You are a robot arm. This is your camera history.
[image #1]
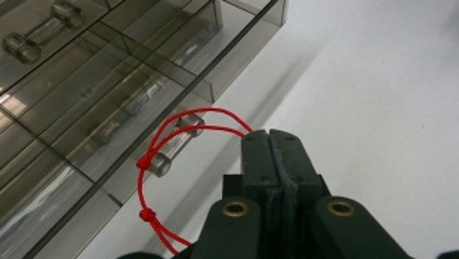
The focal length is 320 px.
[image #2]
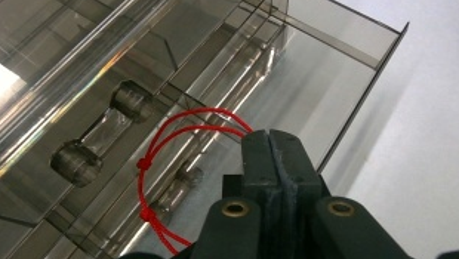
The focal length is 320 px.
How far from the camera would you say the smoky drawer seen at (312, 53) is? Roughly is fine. 21 centimeters
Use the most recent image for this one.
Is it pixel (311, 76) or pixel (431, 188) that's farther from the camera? pixel (311, 76)
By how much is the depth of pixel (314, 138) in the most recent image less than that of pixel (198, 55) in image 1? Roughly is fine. 6 centimeters
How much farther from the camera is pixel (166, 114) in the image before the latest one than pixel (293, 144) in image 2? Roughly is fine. 5 centimeters
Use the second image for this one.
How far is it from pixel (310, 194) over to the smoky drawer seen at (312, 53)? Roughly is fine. 15 centimeters
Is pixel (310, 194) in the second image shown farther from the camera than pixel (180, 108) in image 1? no
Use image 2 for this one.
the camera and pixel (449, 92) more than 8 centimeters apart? yes
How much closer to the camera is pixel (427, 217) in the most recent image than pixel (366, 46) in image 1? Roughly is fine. 8 centimeters
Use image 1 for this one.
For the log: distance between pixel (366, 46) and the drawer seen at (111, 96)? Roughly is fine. 19 centimeters
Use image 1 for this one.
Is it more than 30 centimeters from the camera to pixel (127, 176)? no
